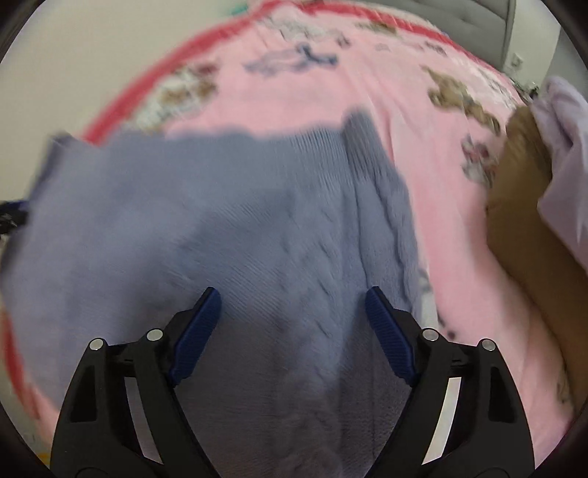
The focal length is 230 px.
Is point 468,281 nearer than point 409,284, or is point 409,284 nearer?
point 409,284

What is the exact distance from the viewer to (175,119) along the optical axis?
10.20 inches

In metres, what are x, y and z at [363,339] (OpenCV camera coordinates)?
(0.043, 0.065, 0.124)

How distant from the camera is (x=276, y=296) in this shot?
0.135 m

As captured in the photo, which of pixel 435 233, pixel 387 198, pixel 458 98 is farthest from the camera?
pixel 458 98

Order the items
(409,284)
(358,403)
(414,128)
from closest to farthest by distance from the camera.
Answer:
(358,403), (409,284), (414,128)

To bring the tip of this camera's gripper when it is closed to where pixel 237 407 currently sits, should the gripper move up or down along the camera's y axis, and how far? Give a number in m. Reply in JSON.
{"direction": "down", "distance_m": 0.069}

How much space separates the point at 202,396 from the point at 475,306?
0.753 ft

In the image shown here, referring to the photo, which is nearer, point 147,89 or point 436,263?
point 436,263

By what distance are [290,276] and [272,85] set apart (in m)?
0.284

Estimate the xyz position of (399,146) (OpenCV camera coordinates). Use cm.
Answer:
(12.1, -9.9, 22.6)

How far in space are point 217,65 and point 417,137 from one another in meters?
0.380

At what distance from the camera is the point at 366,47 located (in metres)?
0.383

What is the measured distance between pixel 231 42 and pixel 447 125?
0.533m

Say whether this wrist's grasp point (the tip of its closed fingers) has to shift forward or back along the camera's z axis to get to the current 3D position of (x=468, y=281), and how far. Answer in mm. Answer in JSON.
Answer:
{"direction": "forward", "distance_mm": 30}

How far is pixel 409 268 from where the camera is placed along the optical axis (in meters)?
0.136

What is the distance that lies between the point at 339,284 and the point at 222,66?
0.430 metres

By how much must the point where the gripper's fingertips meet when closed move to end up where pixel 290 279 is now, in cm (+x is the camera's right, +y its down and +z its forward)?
(-0.3, -0.8, 1.0)

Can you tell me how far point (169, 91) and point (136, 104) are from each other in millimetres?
77

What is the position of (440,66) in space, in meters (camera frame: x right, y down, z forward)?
(0.383, -0.436, 0.374)

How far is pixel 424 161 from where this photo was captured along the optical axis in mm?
218

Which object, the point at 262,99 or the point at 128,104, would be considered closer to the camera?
the point at 262,99

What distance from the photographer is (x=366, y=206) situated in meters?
0.158

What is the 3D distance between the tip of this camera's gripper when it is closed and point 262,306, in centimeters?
2.2

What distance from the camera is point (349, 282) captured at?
13.9 cm

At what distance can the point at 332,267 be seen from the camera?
0.141 meters

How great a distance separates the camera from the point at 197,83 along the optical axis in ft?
0.993
